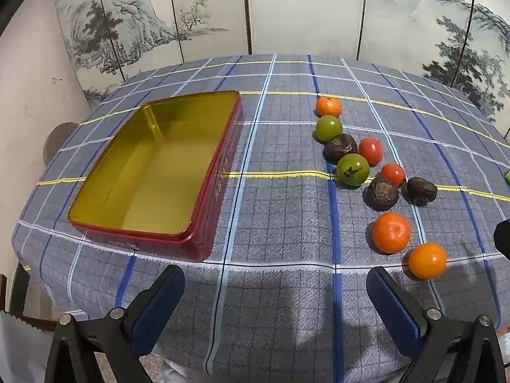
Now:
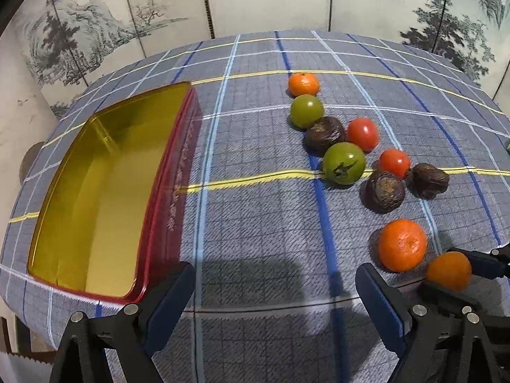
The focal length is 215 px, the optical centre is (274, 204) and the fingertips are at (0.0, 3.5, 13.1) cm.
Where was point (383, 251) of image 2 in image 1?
[375, 236]
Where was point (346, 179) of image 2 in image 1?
[353, 180]
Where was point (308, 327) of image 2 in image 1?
[314, 281]
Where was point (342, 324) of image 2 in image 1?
[340, 286]
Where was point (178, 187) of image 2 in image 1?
[223, 172]
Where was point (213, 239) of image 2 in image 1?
[246, 212]
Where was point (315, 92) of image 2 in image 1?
[338, 114]
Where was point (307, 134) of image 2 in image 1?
[326, 146]
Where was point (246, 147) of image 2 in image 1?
[278, 150]
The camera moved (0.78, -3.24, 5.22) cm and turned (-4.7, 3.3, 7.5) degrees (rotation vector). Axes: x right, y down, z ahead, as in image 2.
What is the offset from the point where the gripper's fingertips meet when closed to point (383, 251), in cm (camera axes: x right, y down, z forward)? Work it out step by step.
In image 1: (375, 236)
Lens distortion: too large to triangulate
Depth ≈ 13.3 cm
Right of the camera ≈ 7.5 cm
Down from the camera ≈ 3.3 cm
From the fingertips = (right, down, depth) − fingertips = (7.5, 3.3, 13.3) − (0.0, 3.5, 13.1) = (7.5, -0.2, 0.2) cm
Between the fingers? no
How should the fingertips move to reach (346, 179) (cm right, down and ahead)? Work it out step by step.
In image 1: (353, 180)
Lens distortion: small
Corrected for the turn = (353, 180) rotated by (4.7, -3.3, -7.5) degrees = (335, 153)
Parallax in y = 153 − 179 = -26 px
Pixels from centre = 153 − 204 = -51 px
Depth = (focal length × move down − pixels from centre × move ahead) ÷ parallax = (215 × (-3.24) − (-51) × 5.22) ÷ (-26) = (-696.6 − (-266.22)) ÷ (-26) = -430.38 ÷ (-26) = 16.6 cm
Right of the camera ≈ 5.8 cm
Down from the camera ≈ -2.0 cm
From the fingertips = (right, down, depth) − fingertips = (5.8, -2.0, 16.6) − (0.0, 3.5, 13.1) = (5.8, -5.5, 3.5) cm
Between the fingers? no
